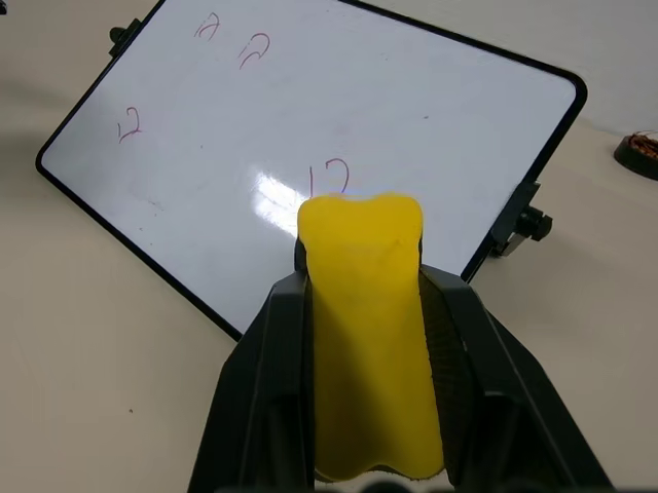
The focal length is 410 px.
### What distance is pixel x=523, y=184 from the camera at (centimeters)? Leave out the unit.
18.2

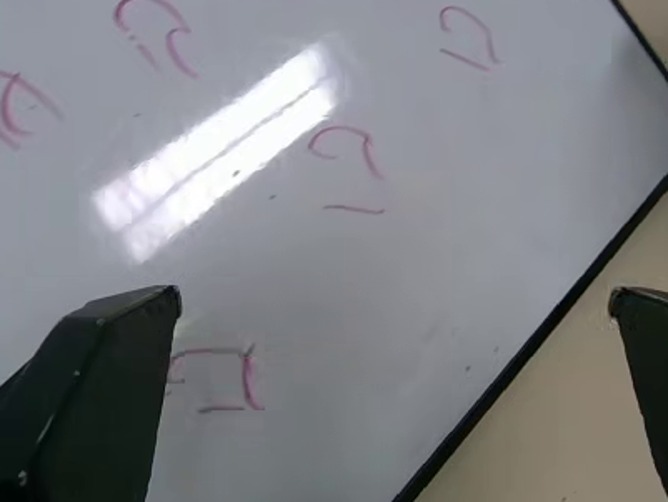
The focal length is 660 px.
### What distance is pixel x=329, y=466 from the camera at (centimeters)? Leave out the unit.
19.4

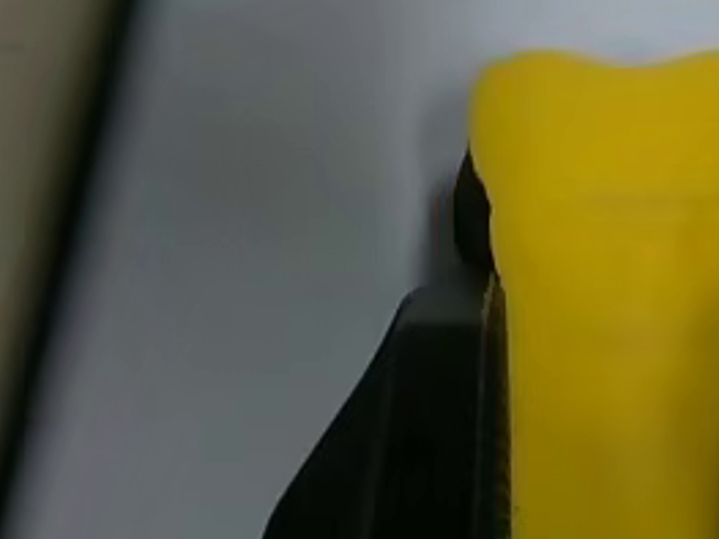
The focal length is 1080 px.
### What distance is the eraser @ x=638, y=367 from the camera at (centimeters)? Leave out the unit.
8.9

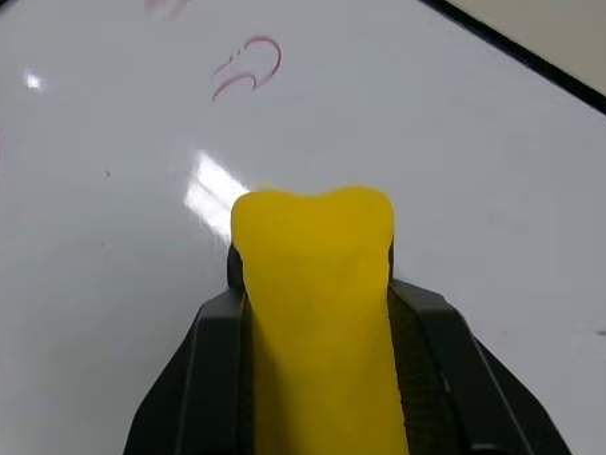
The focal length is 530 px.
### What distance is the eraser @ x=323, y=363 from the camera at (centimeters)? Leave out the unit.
8.7

